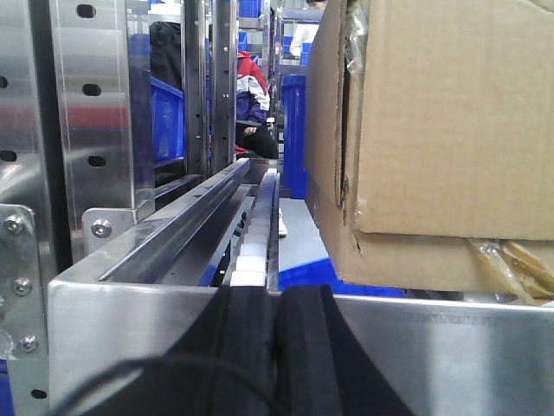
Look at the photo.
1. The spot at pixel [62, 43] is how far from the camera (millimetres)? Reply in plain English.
The spot at pixel [62, 43] sits 283 mm from the camera.
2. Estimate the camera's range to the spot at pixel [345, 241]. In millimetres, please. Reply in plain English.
The spot at pixel [345, 241] is at a depth of 275 mm.
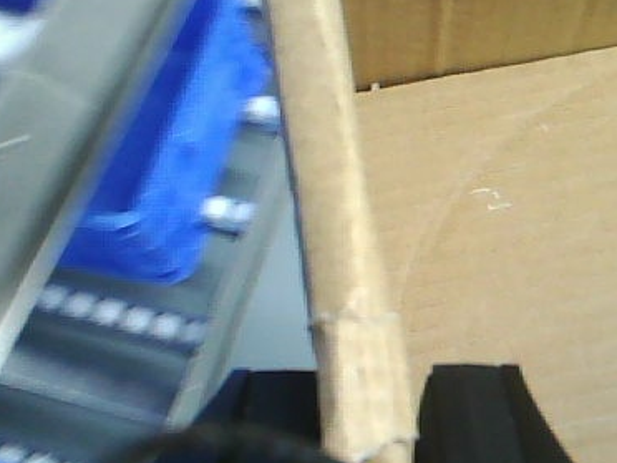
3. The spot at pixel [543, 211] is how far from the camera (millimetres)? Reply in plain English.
The spot at pixel [543, 211] sits 306 mm from the camera.
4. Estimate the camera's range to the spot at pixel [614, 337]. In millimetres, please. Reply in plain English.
The spot at pixel [614, 337] is at a depth of 285 mm.
